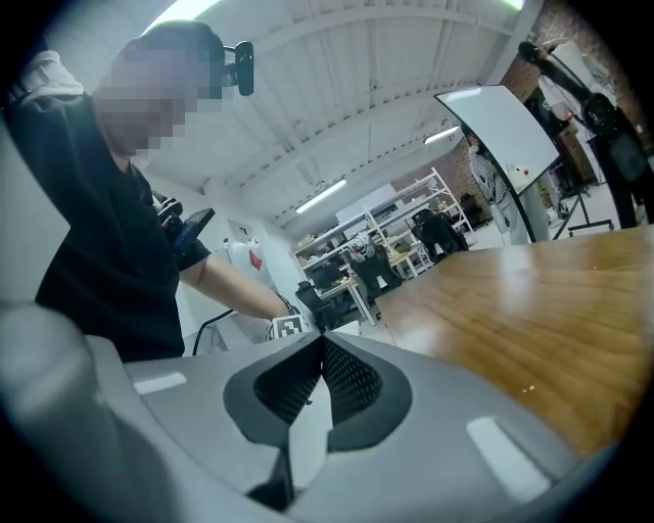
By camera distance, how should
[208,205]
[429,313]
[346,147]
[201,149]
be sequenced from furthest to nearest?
1. [346,147]
2. [208,205]
3. [201,149]
4. [429,313]

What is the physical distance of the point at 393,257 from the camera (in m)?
2.11

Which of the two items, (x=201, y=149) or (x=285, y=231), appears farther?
(x=285, y=231)

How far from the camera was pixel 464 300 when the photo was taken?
0.34m

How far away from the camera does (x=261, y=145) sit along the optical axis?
5.368 feet

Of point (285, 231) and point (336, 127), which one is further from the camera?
point (285, 231)

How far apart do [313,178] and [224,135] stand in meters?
1.82

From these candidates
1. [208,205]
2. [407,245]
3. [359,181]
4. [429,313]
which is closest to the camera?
[429,313]

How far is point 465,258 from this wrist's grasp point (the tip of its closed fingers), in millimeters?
850

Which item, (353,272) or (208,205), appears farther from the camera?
(353,272)

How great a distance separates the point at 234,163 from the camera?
1.67 meters

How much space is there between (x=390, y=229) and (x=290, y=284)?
3.03 meters

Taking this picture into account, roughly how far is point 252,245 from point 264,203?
53.16 inches

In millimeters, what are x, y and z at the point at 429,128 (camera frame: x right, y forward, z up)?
(2296, 2471, 2911)

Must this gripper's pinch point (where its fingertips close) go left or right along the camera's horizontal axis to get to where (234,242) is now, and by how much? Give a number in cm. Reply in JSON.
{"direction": "left", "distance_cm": 59.6}

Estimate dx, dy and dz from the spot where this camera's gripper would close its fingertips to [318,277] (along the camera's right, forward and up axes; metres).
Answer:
(-0.151, 2.929, -0.309)

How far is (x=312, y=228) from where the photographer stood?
4124 millimetres

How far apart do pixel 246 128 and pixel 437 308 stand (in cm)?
220.9

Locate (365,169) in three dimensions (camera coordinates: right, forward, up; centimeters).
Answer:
(86.7, 314.4, 200.5)

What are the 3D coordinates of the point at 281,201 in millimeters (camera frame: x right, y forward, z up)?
(-925, 3050, 1182)

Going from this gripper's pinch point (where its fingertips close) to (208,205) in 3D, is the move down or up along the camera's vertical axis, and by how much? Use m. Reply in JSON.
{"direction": "up", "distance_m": 0.712}

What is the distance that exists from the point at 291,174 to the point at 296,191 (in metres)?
0.56

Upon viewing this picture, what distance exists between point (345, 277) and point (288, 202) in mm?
2002

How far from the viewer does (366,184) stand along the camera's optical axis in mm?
3438

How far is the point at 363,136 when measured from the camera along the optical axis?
2236mm

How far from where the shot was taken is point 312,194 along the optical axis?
3.40 metres

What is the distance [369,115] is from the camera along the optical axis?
5.711ft
